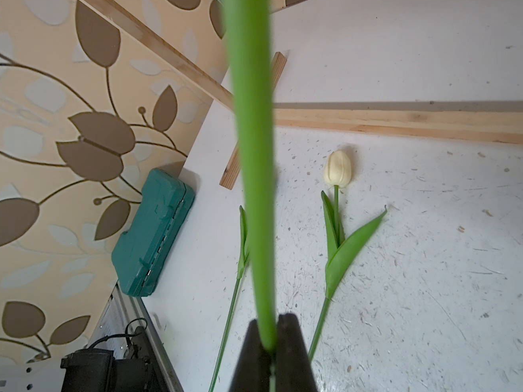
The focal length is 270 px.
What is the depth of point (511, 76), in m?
0.26
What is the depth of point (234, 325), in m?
0.39
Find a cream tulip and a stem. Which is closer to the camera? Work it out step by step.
Cream tulip: at (338, 170), depth ≈ 32.1 cm
Stem: at (226, 331), depth ≈ 39.4 cm
Depths: 32.1 < 39.4
Closer to the camera: cream tulip
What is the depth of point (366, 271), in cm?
28.8
